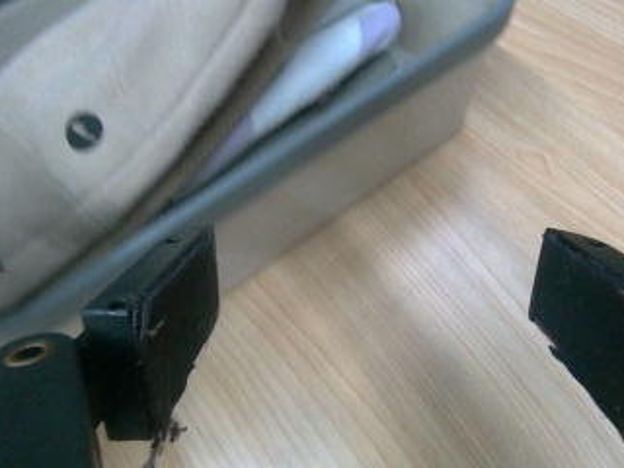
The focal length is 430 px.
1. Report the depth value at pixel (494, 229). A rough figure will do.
Around 22 centimetres.
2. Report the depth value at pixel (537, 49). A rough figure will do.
Around 26 centimetres.
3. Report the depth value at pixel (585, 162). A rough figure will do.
Around 23 centimetres.
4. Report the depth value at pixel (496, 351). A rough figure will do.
Around 19 centimetres.
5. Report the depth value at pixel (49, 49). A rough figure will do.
Around 19 centimetres.
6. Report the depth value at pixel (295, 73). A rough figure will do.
Around 19 centimetres.
